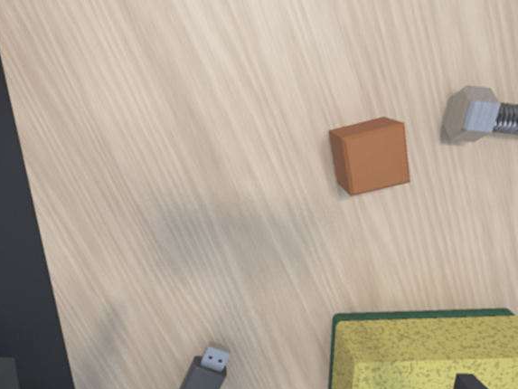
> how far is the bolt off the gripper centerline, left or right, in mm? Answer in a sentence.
The TCP must translate sideways to align with the bolt, by 92 mm to the right.
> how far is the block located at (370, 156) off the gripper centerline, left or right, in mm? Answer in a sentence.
The TCP must translate sideways to align with the block located at (370, 156), by 51 mm to the right.
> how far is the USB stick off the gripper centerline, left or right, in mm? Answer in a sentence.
The TCP must translate sideways to align with the USB stick, by 17 mm to the left.
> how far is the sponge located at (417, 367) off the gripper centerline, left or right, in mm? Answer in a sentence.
The TCP must translate sideways to align with the sponge located at (417, 367), by 76 mm to the right.
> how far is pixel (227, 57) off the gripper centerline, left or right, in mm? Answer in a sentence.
The TCP must translate sideways to align with pixel (227, 57), by 4 mm to the left.
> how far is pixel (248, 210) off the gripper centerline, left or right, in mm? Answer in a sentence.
The TCP must translate sideways to align with pixel (248, 210), by 5 mm to the right.
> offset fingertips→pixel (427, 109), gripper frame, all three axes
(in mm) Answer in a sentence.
The TCP reaches pixel (427, 109) after a tool-frame translation of 81 mm to the right, 53 mm up and 107 mm forward.
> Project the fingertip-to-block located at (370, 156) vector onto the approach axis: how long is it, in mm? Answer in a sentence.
Along where the gripper points, the separation between its tips and the block located at (370, 156) is 83 mm.
